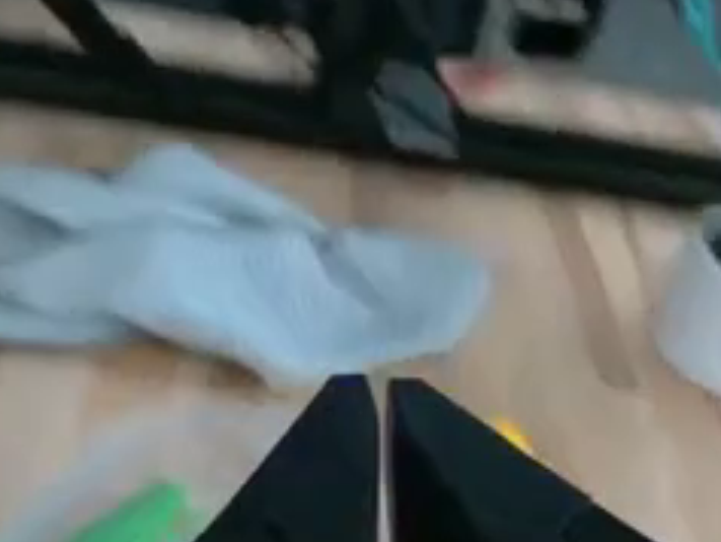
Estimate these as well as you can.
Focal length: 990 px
1. Work out how far the spot at pixel (451, 452) is from the camera's viewpoint. Give it in centimeters. Roughly is fine.
9 centimeters.
2. I'd like the distance from the camera to the spot at pixel (238, 35). Give it in centimeters. Roughly is fine.
Somewhere near 81 centimeters.
3. Report the depth difference of the spot at pixel (336, 159) with respect to the spot at pixel (296, 229). Give it in centimeters. Roughly is fine.
Close to 12 centimeters.
4. Along the viewing direction, how far away is the spot at pixel (588, 193) in centimeters? Roughly is fine.
Looks like 75 centimeters.
5. What's the distance from my viewpoint to the spot at pixel (533, 242) in centimeters? Roughly is fine.
The spot at pixel (533, 242) sits about 68 centimeters away.
